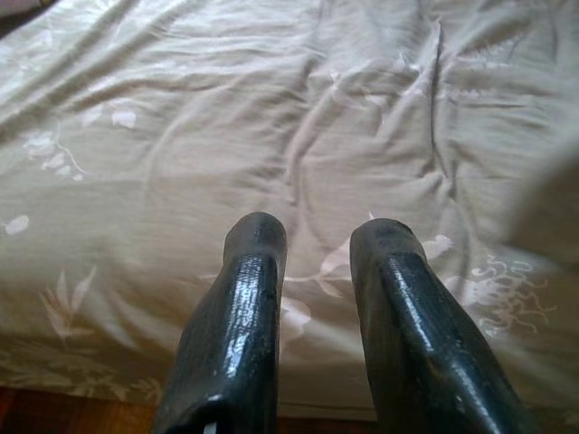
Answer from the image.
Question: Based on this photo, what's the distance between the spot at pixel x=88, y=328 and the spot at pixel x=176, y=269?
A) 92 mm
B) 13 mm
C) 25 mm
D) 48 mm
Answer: A

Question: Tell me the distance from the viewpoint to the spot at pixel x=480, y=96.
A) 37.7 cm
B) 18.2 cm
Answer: A

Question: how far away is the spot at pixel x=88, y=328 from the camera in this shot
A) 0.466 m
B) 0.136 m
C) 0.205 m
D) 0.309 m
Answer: D

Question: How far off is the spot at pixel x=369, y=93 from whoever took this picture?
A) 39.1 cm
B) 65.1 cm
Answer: A

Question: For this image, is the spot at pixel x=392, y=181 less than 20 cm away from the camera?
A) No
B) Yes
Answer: A

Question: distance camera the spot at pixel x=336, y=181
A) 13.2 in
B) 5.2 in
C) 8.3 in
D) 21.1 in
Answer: A

